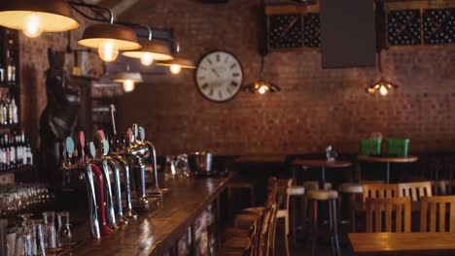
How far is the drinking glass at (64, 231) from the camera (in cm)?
262.5
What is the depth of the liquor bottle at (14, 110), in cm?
589.8
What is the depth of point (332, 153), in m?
7.72
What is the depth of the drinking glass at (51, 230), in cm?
246.7
